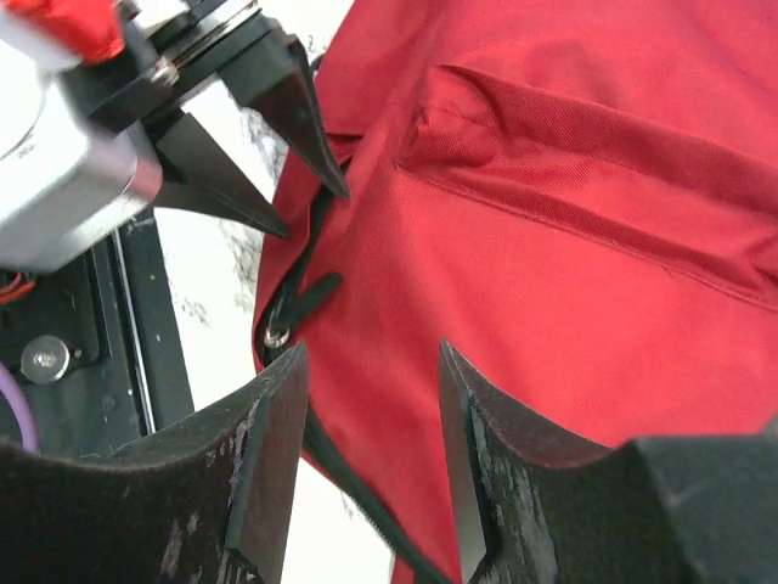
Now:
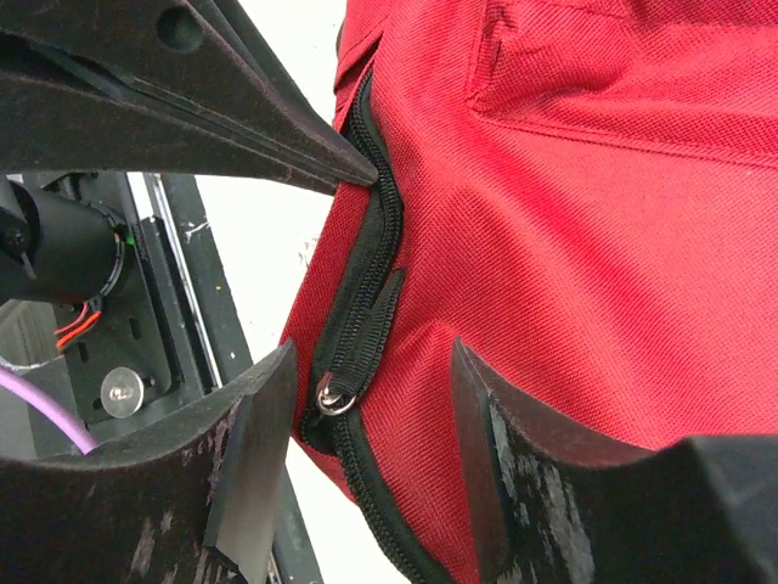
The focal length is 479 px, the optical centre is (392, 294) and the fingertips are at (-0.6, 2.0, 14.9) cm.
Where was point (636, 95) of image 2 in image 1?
[497, 174]
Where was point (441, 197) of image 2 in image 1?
[365, 219]
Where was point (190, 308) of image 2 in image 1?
[123, 291]
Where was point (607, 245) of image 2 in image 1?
[465, 269]
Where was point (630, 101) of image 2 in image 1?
[493, 177]
